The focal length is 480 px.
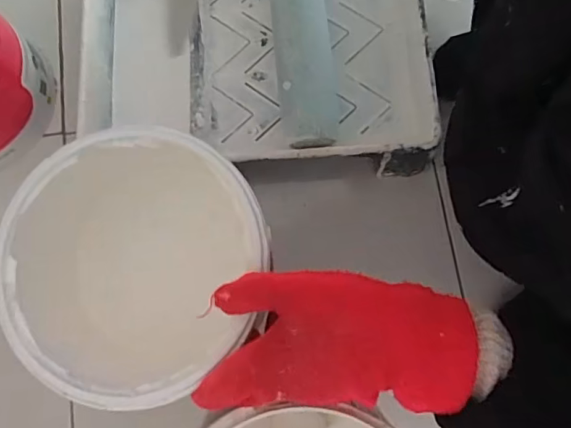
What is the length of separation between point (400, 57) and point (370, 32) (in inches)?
1.71

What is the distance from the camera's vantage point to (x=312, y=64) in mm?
447

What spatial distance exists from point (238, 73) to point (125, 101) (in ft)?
0.497

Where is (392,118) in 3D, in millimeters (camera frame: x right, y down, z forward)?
(109, -98, 486)

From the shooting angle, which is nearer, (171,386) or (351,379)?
(351,379)

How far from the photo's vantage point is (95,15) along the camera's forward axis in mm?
484

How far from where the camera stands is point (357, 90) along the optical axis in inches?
19.47

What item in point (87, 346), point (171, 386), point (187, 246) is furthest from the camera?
point (187, 246)

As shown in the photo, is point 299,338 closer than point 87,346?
Yes

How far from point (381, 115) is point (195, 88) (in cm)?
20.4

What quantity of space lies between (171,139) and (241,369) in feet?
0.511

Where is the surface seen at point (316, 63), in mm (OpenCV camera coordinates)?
(30, -146, 450)

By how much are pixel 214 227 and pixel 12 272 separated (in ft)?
0.615

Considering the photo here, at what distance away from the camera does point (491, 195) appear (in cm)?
33.7

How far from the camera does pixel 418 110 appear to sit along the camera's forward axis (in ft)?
1.580

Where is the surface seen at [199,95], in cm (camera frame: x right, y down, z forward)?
(-9.6, -13.1, 51.1)

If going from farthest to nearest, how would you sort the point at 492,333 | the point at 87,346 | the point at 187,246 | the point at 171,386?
the point at 187,246 > the point at 87,346 > the point at 171,386 > the point at 492,333

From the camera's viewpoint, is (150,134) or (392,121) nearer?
(150,134)

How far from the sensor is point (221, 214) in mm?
464

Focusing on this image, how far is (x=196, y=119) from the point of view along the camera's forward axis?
50.8 centimetres

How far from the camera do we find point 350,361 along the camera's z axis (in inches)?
10.70

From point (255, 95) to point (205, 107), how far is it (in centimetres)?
5.5

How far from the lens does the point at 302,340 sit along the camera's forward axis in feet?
0.905
